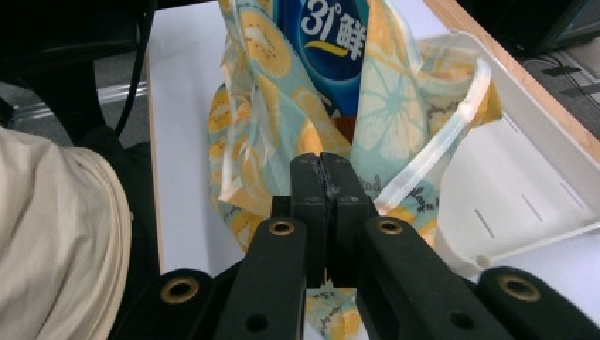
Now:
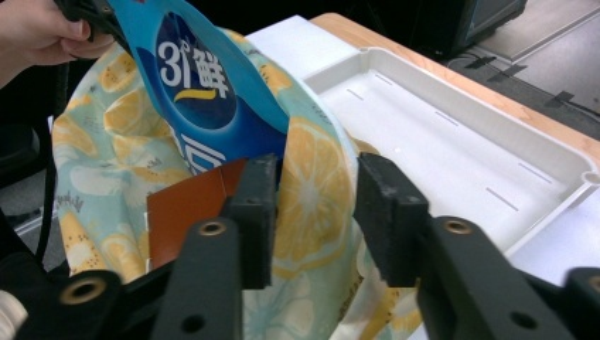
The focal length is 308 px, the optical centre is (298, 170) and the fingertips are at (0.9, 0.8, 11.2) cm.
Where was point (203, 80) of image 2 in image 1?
[340, 38]
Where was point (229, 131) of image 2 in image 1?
[347, 85]
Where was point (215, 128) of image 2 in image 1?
[334, 79]
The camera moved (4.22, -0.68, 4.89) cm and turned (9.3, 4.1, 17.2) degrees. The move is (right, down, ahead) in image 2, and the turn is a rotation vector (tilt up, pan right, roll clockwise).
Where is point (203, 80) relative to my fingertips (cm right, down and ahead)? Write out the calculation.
Match in image 1: (340, 38)
Lens distortion: small
Without the rotation = (340, 38) rotated by (-9.3, -4.1, -17.2) degrees = (285, 91)
Disparity in x = 285 - 203 = 82 px
Pixels from centre = 285 - 298 = -13 px
Depth = (focal length × move right - pixels from centre × move ahead) / disparity = (308 × 4.22 - (-13) × 4.89) / 82 = (1299.76 - (-63.57)) / 82 = 1363.33 / 82 = 16.6 cm
Right of the camera = (x - centre x) × depth / focal length = (203 - 298) × 16.6 / 308 = -5.1 cm
Down from the camera = (y - centre y) × depth / focal length = (80 - 170) × 16.6 / 308 = -4.9 cm
Offset = (right, down, depth) - fingertips = (-5.1, -4.9, 16.6) - (0.9, 0.8, 11.2) = (-6.0, -5.7, 5.4) cm
Between the fingers? no
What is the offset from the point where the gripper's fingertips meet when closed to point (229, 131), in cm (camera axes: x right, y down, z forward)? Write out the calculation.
Match in image 1: (347, 85)
Lens distortion: small
Without the rotation = (347, 85) rotated by (-9.3, -4.1, -17.2) degrees = (305, 130)
Disparity in x = 305 - 229 = 76 px
Pixels from centre = 305 - 298 = 7 px
Depth = (focal length × move right - pixels from centre × move ahead) / disparity = (308 × 4.22 - 7 × 4.89) / 76 = (1299.76 - 34.23) / 76 = 1265.53 / 76 = 16.7 cm
Right of the camera = (x - centre x) × depth / focal length = (229 - 298) × 16.7 / 308 = -3.7 cm
Down from the camera = (y - centre y) × depth / focal length = (131 - 170) × 16.7 / 308 = -2.1 cm
Offset = (right, down, depth) - fingertips = (-3.7, -2.1, 16.7) - (0.9, 0.8, 11.2) = (-4.6, -2.9, 5.5) cm
Between the fingers? no
